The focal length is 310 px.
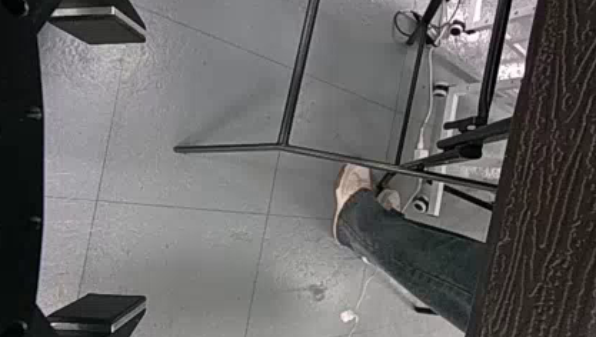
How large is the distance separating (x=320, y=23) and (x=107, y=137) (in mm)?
622

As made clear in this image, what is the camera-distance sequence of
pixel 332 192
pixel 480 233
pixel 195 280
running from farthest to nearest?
pixel 480 233
pixel 332 192
pixel 195 280

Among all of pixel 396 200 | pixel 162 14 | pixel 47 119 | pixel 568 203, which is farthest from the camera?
pixel 396 200

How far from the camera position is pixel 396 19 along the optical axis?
1.038m

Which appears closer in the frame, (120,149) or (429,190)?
(120,149)

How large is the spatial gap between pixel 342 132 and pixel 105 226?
0.664 meters

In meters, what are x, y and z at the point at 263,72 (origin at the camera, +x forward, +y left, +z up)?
(0.798, 0.088, 0.248)

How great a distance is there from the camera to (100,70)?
609 millimetres

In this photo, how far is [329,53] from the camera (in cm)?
90.5

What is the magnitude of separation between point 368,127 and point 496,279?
95.7 centimetres

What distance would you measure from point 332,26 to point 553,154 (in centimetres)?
91.2

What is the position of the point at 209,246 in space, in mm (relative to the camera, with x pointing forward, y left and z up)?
(768, 218, -192)

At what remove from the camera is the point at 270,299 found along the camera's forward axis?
2.897 ft

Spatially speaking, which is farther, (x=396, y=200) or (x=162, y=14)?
(x=396, y=200)

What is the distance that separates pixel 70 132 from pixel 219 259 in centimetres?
42.5

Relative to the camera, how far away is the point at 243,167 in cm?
79.6

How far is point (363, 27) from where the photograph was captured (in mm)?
965

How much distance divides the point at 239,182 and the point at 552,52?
2.427ft

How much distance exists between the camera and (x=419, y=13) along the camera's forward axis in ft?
3.612

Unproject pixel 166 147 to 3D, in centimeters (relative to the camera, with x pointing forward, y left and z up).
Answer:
(69.0, 29.1, 4.6)

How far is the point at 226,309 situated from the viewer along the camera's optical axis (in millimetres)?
809

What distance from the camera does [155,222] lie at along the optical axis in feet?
2.272

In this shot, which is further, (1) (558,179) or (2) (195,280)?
(2) (195,280)
